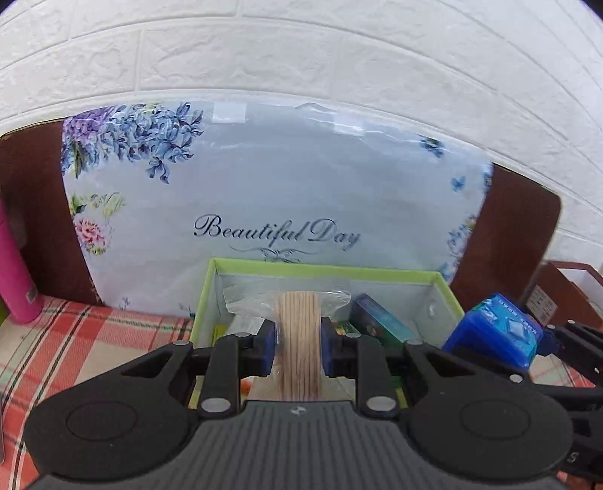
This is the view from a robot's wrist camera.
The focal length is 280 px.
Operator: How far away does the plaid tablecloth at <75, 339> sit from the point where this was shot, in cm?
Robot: about 26.2 cm
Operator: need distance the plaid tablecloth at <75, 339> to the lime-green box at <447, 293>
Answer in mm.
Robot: about 470 mm
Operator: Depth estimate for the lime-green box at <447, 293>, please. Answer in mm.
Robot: about 302 mm
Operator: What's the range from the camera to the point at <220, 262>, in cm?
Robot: about 29.7 cm
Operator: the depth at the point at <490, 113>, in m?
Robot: about 0.245 m
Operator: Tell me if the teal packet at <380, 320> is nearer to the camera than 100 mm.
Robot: no
